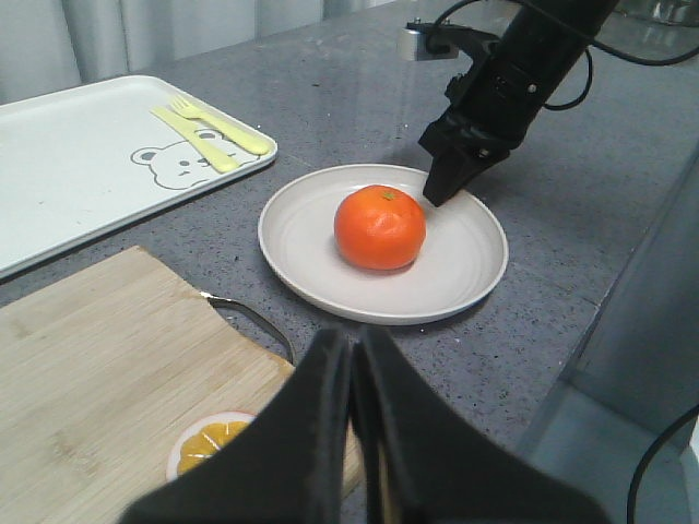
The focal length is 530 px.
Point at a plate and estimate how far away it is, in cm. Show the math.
Location: (460, 264)
Edges: (258, 228), (507, 260)
Size in the image = sqrt((507 - 258)^2 + (260 - 228)^2) = 251 px
Real size: about 19.7 cm
Depth = focal length * real size / size in the image = 530 * 19.7 / 251 = 41.6 cm
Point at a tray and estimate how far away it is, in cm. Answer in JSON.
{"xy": [91, 163], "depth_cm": 52.1}
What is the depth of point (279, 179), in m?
0.534
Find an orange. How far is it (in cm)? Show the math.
Location: (379, 221)
Edges: (334, 227), (425, 227)
Size in the image = 425 - 334 = 91 px
Real size: about 7.2 cm
Depth = focal length * real size / size in the image = 530 * 7.2 / 91 = 41.9 cm
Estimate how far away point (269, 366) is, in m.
0.329
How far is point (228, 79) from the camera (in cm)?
72.9
